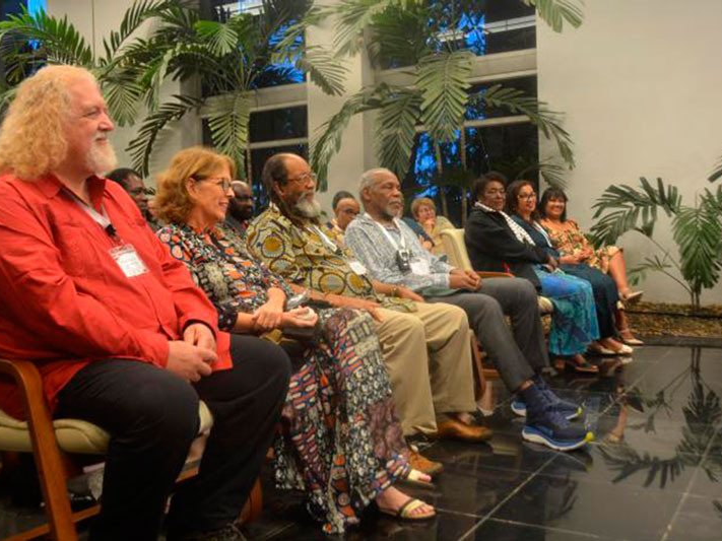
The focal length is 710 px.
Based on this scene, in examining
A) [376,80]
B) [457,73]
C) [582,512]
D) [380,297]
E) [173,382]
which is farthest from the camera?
[376,80]

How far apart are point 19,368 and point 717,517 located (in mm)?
2087

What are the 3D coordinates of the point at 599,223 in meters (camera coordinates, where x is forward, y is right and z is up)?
(6.30, 2.09, 0.41)

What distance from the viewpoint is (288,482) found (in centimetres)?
235

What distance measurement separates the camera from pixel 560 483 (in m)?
2.63

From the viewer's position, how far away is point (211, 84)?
8.19 metres

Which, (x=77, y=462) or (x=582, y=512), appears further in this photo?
(x=582, y=512)

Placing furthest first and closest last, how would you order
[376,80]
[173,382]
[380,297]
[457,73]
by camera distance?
1. [376,80]
2. [457,73]
3. [380,297]
4. [173,382]

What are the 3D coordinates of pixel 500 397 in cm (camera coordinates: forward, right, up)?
(413, 80, -73)

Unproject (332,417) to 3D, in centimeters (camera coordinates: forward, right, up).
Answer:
(237, -9, -49)

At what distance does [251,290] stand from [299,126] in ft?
21.6

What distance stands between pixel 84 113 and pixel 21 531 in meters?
1.37

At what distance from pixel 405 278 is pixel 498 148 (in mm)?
4564

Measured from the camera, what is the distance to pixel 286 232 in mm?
2782

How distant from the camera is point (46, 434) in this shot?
1703mm

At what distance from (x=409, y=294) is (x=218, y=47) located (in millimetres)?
4577

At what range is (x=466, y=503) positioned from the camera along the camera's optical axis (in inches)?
96.0

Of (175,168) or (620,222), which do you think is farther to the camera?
(620,222)

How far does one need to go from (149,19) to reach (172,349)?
8.09m

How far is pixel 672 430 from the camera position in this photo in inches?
130

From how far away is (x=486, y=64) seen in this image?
775cm

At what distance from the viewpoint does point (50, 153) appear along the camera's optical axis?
1847 mm

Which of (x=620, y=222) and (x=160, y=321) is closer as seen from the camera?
(x=160, y=321)
